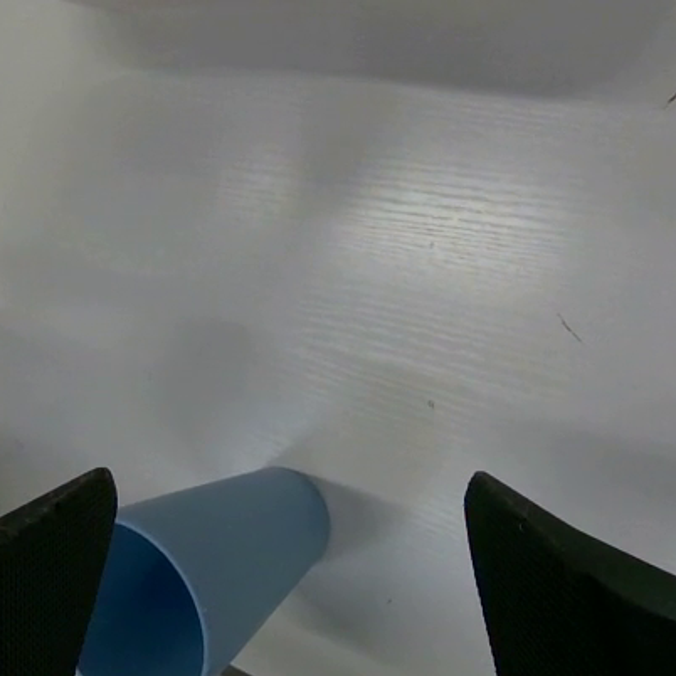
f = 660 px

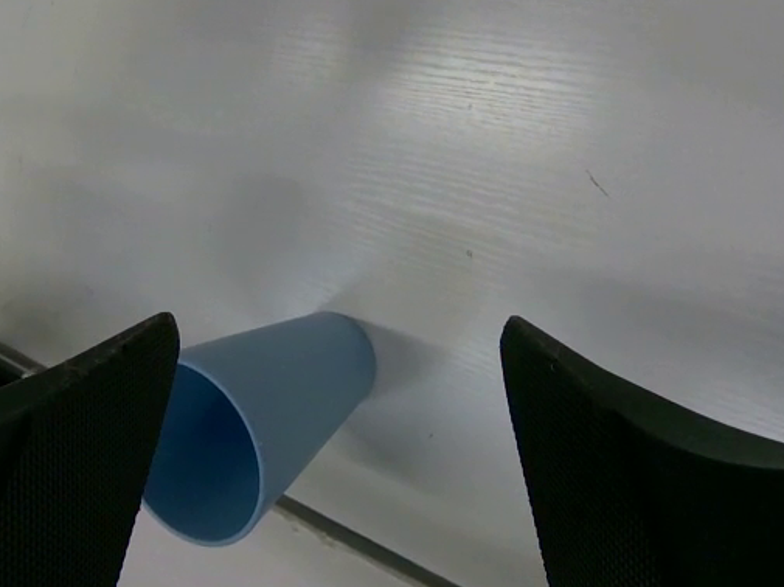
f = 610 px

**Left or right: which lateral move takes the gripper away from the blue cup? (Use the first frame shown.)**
Right

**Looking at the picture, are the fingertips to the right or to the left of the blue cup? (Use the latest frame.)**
Right

